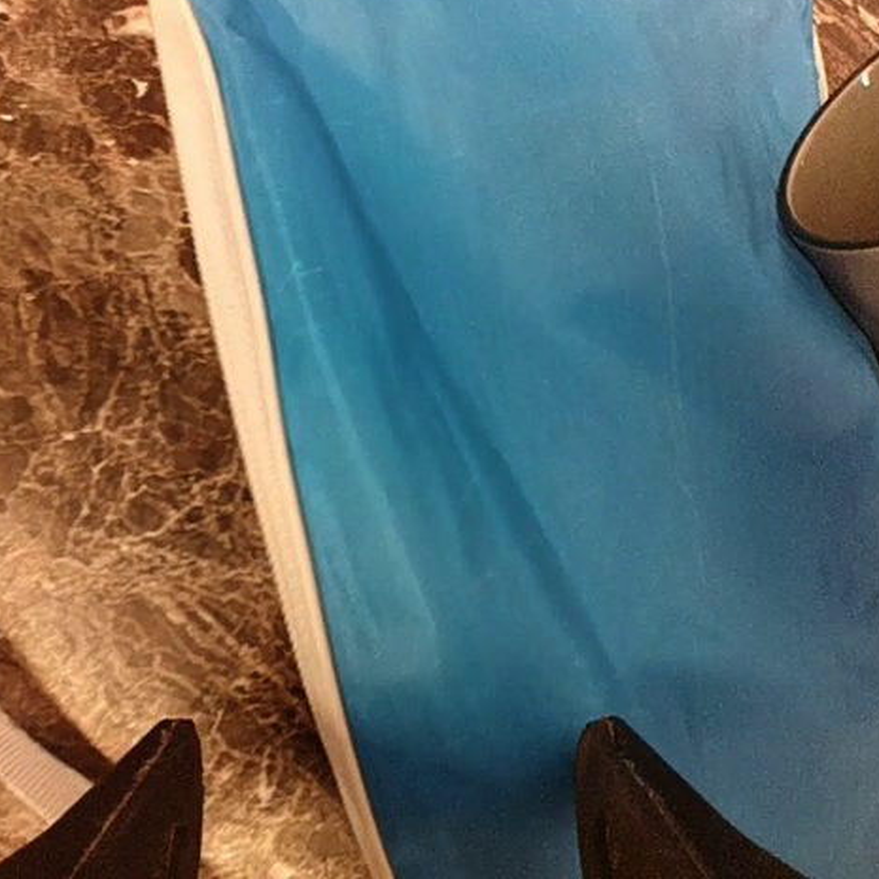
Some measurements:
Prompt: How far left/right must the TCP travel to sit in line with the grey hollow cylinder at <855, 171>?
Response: 10.7 cm right

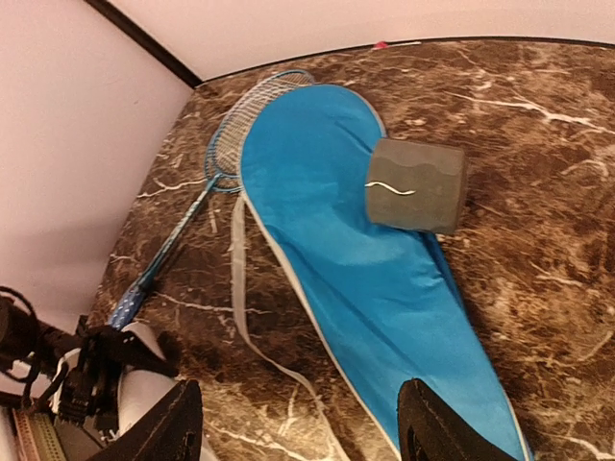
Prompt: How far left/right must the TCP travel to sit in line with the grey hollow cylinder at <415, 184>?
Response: 10.1 cm right

